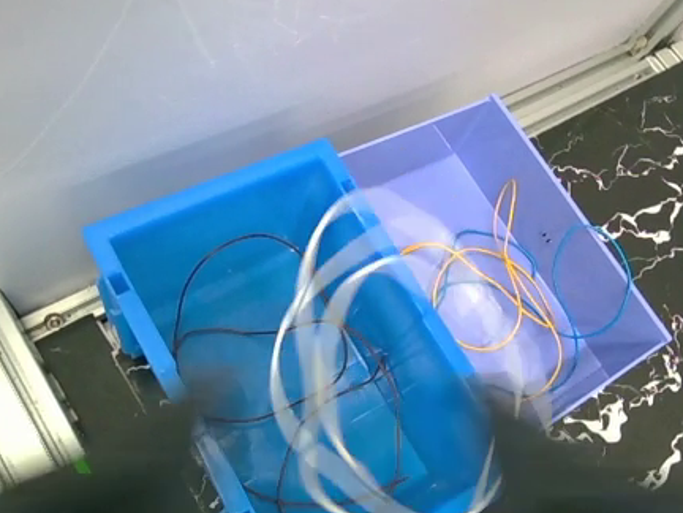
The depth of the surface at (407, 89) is 0.501 m.
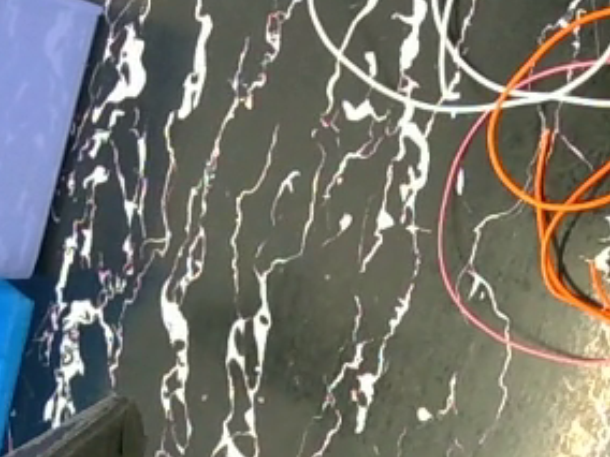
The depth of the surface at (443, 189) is 0.338 m.
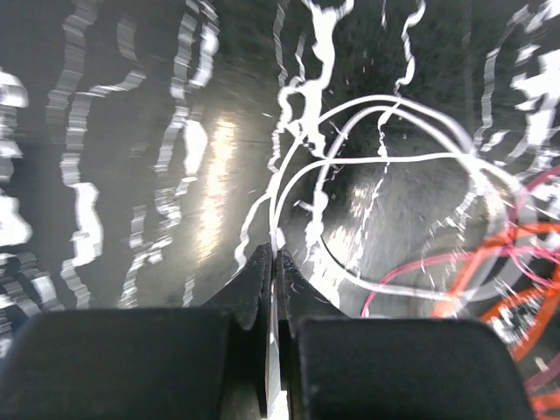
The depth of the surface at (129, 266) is 0.201 m.
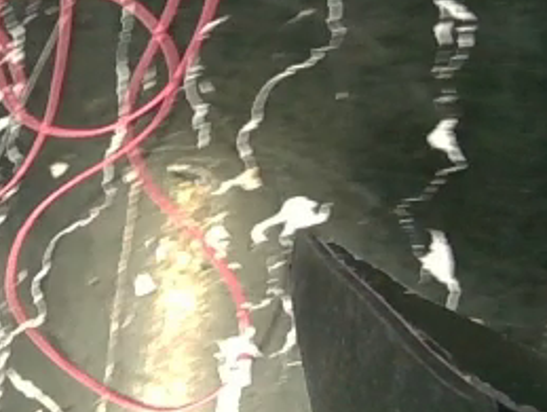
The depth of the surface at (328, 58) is 0.247 m.
